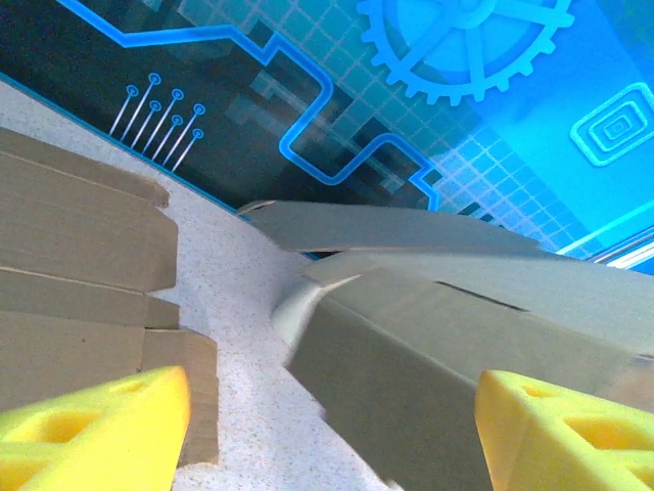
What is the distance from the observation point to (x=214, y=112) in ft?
2.04

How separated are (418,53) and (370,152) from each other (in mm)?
170

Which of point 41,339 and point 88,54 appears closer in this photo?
point 41,339

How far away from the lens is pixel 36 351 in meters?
0.41

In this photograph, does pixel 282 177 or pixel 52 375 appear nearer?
pixel 52 375

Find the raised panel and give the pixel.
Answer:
(460,338)

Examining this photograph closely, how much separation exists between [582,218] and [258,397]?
677 mm

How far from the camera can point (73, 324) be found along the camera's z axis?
44.6cm

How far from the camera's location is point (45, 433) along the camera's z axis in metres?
0.07

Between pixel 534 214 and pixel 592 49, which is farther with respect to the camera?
pixel 534 214

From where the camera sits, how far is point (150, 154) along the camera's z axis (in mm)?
673

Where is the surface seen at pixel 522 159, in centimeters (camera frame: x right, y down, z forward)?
(33.4, -14.6, 67.4)

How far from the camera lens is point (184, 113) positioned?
0.62 meters

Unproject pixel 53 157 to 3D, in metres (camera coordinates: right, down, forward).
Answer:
(-0.375, -0.121, 0.541)

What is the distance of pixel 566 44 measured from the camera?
1.792 ft

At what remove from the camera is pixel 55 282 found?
45.8 cm

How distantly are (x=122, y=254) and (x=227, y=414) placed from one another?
0.837ft

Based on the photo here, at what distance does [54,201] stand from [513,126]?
675 millimetres
